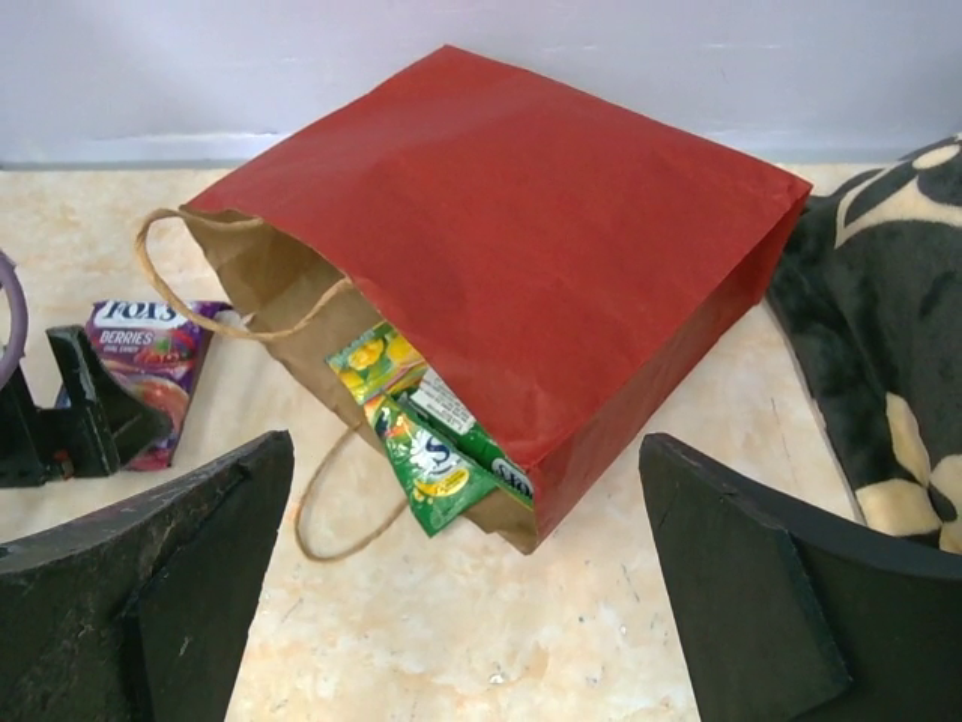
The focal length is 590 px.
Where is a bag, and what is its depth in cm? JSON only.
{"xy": [562, 247], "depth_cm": 30.9}
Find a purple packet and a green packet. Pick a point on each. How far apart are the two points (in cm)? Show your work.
Purple packet: at (152, 349), depth ≈ 48.1 cm
Green packet: at (442, 482), depth ≈ 40.0 cm
Offset in the image plane ≈ 26.1 cm
Depth offset = 48.1 - 40.0 = 8.1 cm
Total distance = sqrt(offset in the image plane^2 + depth offset^2) = sqrt(26.1^2 + 8.1^2) = 27.3 cm
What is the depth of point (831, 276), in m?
0.422
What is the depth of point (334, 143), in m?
0.375
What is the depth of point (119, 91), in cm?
60.7
